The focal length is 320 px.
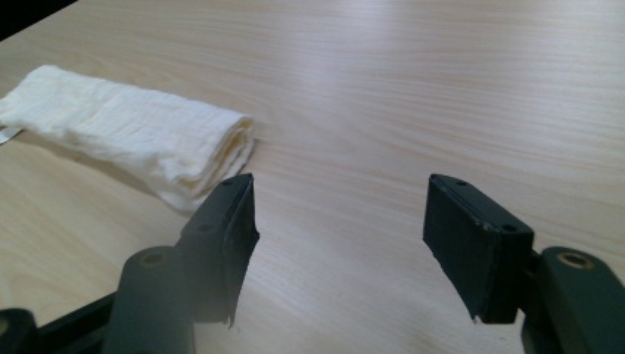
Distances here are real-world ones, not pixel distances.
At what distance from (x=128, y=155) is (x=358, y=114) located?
16.1 centimetres

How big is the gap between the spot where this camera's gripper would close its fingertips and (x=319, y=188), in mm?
79

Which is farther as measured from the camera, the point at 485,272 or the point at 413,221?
the point at 413,221

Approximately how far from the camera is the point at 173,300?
0.057 meters

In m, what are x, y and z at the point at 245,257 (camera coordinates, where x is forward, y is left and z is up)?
(0.089, 0.018, -0.022)

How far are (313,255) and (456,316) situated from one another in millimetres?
70

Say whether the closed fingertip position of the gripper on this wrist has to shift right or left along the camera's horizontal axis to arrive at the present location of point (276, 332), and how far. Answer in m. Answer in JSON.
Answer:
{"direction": "left", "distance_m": 0.025}

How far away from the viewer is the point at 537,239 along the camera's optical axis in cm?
14.8

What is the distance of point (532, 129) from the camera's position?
189 mm

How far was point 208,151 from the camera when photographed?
0.202m

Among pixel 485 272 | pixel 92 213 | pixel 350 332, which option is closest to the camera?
pixel 485 272

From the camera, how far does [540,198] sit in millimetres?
161

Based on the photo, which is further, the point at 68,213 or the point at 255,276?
the point at 68,213

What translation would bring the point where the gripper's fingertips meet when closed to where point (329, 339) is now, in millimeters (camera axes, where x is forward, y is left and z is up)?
(26, 1, -62)

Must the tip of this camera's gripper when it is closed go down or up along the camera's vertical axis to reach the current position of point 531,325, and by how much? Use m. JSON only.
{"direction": "down", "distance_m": 0.023}

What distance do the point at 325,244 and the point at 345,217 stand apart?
1.9 cm

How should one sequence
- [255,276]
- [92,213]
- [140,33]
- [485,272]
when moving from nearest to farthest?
[485,272] → [255,276] → [92,213] → [140,33]

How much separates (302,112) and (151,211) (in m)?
0.124

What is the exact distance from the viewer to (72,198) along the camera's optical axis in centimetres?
22.7

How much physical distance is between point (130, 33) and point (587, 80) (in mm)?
473

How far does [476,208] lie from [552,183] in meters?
0.121

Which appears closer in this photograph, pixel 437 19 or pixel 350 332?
pixel 350 332

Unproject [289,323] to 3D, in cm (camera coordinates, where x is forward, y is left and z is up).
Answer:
(14.6, 1.0, -6.7)

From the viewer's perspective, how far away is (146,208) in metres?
0.207

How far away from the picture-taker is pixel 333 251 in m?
0.164

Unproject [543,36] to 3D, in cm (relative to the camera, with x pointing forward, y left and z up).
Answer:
(24.3, -17.8, 10.9)

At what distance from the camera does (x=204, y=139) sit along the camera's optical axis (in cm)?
20.6
